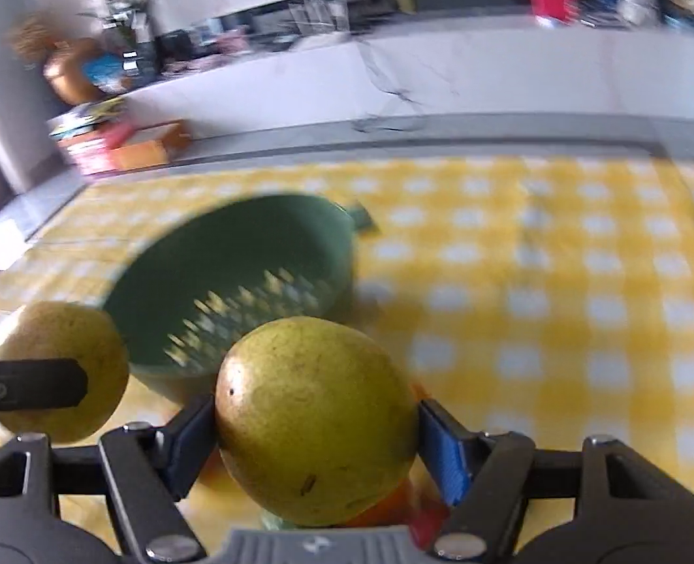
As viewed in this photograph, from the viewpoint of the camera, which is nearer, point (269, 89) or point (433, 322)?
point (433, 322)

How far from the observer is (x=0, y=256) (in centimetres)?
180.3

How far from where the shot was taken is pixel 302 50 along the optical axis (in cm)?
166.3

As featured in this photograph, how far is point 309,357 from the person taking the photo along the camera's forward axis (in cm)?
11.7

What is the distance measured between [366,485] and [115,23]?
2.418m

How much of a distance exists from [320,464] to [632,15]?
5.970 ft

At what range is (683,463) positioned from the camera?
0.224 m

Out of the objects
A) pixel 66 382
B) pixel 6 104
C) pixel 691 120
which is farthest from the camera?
pixel 6 104

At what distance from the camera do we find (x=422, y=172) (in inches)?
21.26

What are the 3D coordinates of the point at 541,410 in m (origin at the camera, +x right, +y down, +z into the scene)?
(0.124, 0.080, 0.285)

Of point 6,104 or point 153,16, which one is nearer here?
point 153,16

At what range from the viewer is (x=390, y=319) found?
378 mm

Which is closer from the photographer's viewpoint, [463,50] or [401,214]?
[401,214]

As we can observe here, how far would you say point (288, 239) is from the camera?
416 mm

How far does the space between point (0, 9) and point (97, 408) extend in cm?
301.7

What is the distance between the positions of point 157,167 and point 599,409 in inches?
80.53

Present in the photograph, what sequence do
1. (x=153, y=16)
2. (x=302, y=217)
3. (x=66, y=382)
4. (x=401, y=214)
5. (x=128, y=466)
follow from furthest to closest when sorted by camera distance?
(x=153, y=16), (x=401, y=214), (x=302, y=217), (x=66, y=382), (x=128, y=466)

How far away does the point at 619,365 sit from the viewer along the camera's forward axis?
0.960 feet

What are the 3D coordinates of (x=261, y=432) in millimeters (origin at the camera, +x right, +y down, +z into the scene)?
(-20, 35, 110)

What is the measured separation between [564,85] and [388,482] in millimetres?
1681

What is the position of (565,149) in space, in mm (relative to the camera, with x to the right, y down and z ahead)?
(659, -399, 1334)

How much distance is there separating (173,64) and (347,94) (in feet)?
3.011

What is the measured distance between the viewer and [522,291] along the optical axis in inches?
14.44
